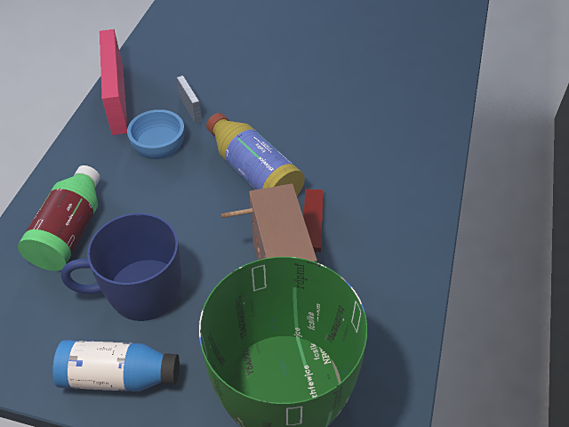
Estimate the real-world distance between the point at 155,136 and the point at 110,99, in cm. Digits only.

8.0

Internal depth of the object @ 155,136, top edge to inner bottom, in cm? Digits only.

2.4

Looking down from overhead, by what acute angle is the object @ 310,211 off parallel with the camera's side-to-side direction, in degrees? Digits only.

86

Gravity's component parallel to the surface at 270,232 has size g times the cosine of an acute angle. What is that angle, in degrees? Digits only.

90

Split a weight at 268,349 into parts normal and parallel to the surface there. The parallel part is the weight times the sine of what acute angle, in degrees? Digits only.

0

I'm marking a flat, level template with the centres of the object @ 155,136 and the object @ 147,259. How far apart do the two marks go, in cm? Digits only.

24.5

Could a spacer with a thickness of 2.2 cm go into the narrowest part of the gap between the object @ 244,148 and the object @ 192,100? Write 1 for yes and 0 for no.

1

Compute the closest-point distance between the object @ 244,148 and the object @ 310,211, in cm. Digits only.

0.6

